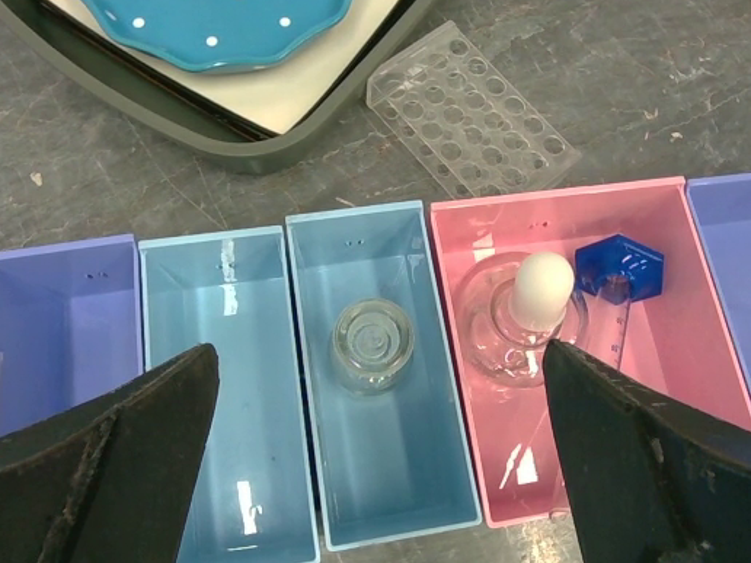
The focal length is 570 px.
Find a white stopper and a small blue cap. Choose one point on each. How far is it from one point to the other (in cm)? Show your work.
White stopper: at (545, 280), depth ~ 26.1 cm
Small blue cap: at (616, 255), depth ~ 33.9 cm
Gap in the image plane ~ 6.6 cm
Depth gap = 33.9 - 26.1 = 7.8 cm
Distance = sqrt(gap in the image plane**2 + depth gap**2) = sqrt(6.6**2 + 7.8**2) = 10.2 cm
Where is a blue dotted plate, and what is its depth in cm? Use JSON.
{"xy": [224, 3], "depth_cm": 36.8}
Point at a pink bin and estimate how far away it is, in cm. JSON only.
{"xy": [677, 348], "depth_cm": 34.7}
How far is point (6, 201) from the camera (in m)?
0.37
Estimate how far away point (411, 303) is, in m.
0.36
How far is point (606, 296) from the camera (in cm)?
35.8
